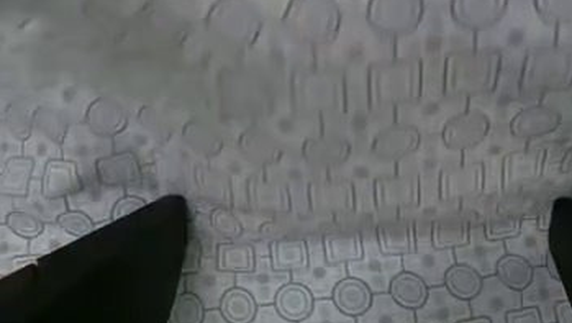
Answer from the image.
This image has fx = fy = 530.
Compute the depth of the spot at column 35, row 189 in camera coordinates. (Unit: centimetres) 11.1
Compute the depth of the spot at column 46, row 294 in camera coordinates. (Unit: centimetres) 6.8
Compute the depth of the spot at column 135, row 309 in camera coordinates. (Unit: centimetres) 8.7
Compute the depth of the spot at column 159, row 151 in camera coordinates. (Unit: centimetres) 10.4
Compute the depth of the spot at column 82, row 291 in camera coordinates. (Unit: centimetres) 7.1
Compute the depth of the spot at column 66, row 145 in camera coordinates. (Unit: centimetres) 10.7
